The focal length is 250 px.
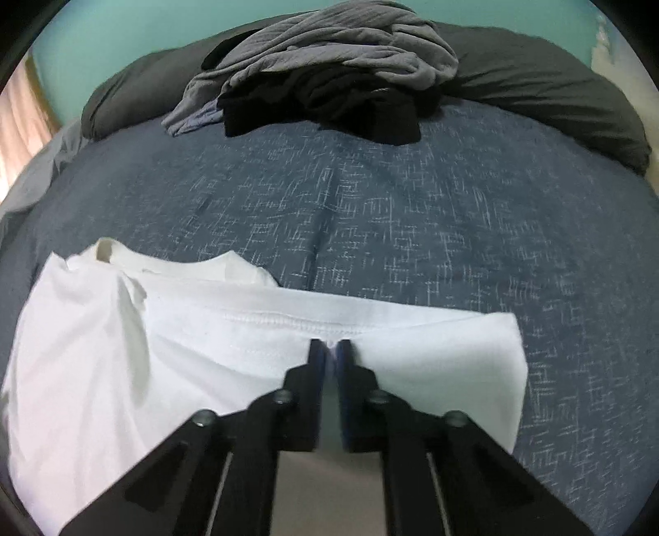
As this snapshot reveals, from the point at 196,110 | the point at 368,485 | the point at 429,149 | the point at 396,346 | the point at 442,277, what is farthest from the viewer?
the point at 196,110

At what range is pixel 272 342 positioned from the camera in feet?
0.385

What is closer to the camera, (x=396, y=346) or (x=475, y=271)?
(x=396, y=346)

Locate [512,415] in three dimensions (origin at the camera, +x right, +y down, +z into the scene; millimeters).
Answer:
(91, 66, 88)

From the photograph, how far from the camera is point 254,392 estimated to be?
0.103 metres

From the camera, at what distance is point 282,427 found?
2.64 inches

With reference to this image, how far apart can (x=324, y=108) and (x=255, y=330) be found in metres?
0.257

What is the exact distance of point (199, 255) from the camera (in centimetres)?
16.8

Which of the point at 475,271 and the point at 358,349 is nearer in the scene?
the point at 358,349

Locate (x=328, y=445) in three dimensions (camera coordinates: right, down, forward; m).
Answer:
(0.000, 0.068, 0.091)

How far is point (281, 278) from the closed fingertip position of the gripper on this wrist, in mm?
53

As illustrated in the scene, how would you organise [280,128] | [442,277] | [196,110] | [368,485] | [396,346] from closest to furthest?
[368,485] < [396,346] < [442,277] < [280,128] < [196,110]

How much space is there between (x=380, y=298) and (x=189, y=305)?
10.9 cm

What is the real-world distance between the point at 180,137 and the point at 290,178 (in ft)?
0.919

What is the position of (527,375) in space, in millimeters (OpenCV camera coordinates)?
(111, 52, 102)

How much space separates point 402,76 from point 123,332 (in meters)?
0.367

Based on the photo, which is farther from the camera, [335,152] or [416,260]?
[335,152]

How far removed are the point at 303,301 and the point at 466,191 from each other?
17.3 centimetres

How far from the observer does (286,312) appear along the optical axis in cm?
12.4

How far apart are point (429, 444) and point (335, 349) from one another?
6.2 centimetres

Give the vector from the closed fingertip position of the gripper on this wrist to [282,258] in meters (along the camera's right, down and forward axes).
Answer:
(-0.030, -0.052, 0.029)

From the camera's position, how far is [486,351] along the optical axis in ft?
0.343

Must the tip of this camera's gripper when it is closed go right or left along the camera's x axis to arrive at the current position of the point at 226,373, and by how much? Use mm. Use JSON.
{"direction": "left", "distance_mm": 50}

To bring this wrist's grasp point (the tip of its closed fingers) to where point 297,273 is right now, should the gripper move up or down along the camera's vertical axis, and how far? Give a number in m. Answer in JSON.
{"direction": "up", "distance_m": 0.042}

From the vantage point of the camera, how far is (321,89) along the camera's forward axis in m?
0.233

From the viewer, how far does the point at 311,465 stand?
3.43 inches

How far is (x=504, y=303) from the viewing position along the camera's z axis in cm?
12.9
